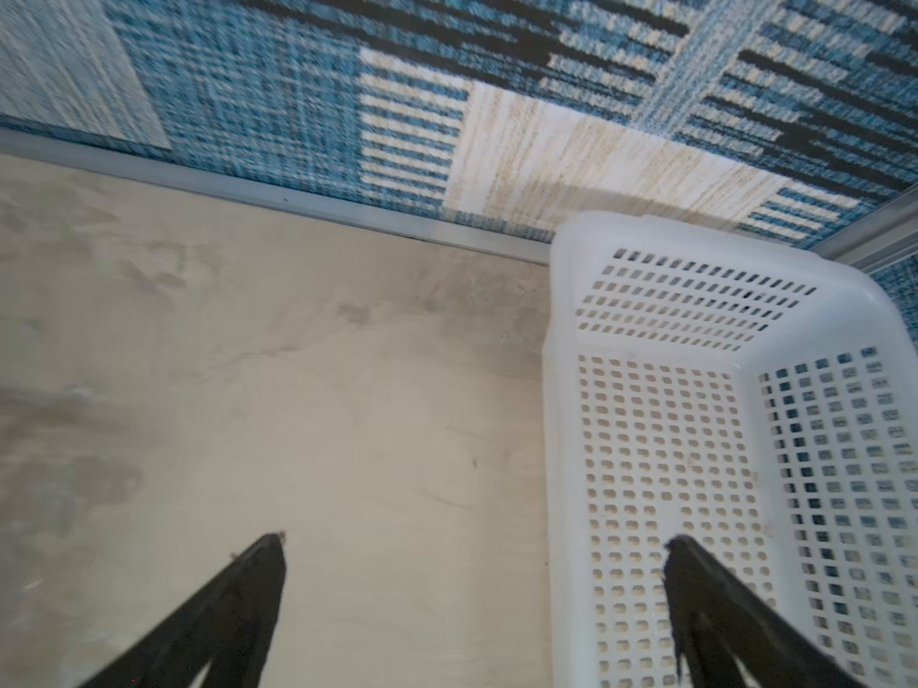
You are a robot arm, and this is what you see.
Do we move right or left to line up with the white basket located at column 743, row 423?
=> right
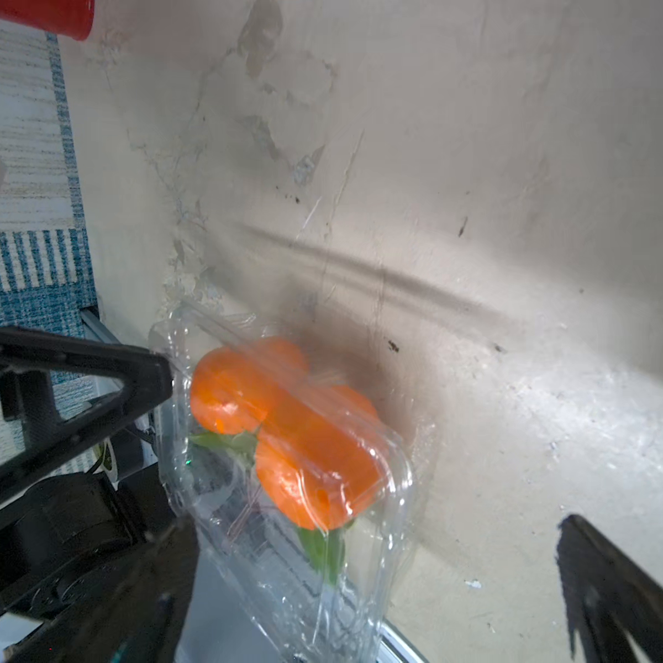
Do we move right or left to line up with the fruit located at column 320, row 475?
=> left
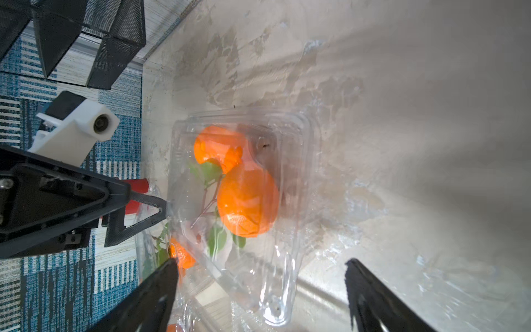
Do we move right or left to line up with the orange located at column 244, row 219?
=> left
